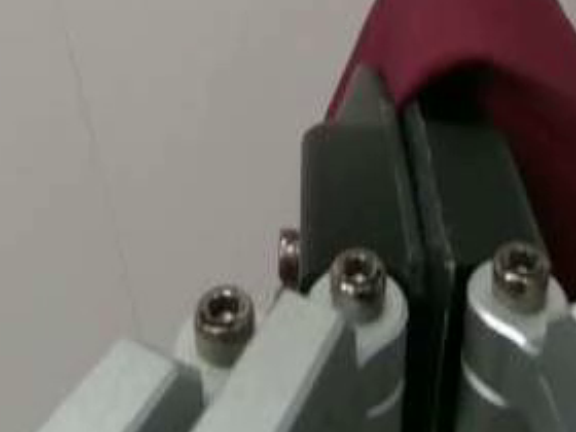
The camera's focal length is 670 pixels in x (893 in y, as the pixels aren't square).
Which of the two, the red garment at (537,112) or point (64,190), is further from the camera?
Point (64,190).
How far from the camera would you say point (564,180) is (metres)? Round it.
0.13 m.
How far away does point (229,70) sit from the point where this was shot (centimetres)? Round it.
70 cm.
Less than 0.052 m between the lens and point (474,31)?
No.
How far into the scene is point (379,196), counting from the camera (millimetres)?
109 mm.
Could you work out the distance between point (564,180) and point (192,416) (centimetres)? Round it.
9 cm.
